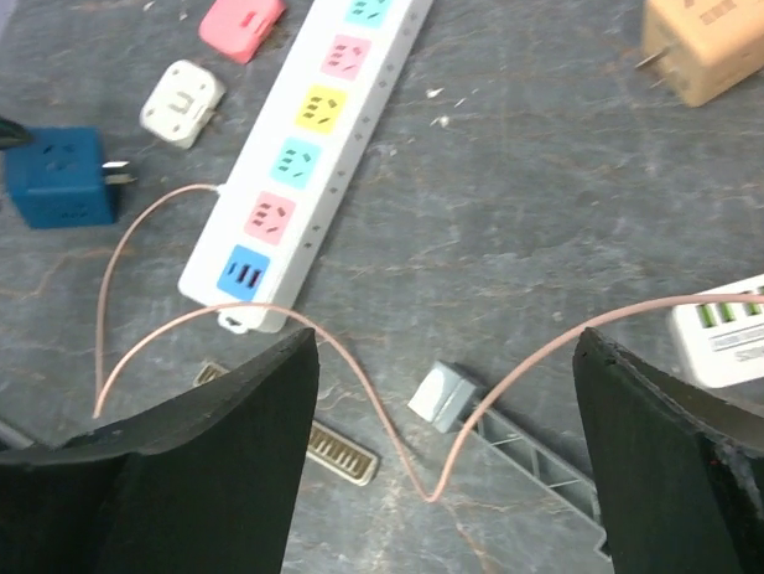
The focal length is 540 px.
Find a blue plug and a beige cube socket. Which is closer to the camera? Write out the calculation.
Blue plug: pixel (62, 182), depth ≈ 39.5 cm
Beige cube socket: pixel (718, 21), depth ≈ 27.7 cm
Compare the depths: 27.7 < 39.5
Closer: beige cube socket
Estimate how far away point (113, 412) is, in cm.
40.7
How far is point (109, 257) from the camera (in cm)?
44.2
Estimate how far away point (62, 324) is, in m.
0.44
